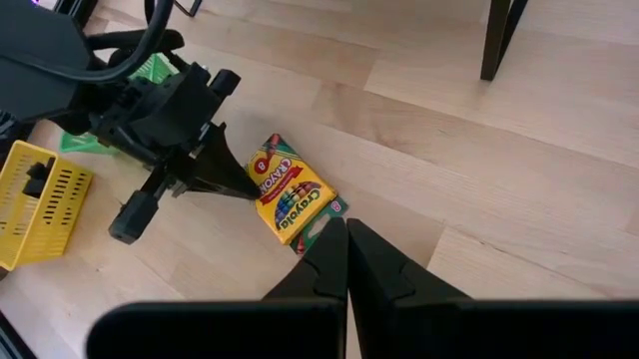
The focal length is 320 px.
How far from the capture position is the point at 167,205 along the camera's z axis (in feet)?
1.303

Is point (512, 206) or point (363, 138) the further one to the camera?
point (363, 138)

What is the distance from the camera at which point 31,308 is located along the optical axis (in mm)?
449

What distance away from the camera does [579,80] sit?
0.853ft

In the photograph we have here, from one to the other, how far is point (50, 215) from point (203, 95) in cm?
33.6

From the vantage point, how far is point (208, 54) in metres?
0.426

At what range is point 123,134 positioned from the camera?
24.8 cm

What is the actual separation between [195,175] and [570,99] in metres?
0.315

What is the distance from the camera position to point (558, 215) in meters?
0.246

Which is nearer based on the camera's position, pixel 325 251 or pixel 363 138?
pixel 325 251

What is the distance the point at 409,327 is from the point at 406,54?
315 mm

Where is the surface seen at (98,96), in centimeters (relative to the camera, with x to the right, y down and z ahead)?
(-15.8, -5.8, 23.2)

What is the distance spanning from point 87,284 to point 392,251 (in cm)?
48.2

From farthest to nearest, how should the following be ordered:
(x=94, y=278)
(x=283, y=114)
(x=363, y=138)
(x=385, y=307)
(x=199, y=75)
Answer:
(x=94, y=278) > (x=283, y=114) > (x=363, y=138) > (x=199, y=75) > (x=385, y=307)

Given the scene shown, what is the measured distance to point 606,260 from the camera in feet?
0.753

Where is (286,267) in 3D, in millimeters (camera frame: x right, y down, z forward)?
(-32, 89, 320)

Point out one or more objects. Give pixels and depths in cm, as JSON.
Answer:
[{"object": "yellow-and-green crayon box", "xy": [291, 202], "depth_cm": 30.7}]

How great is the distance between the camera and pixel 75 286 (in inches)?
16.81
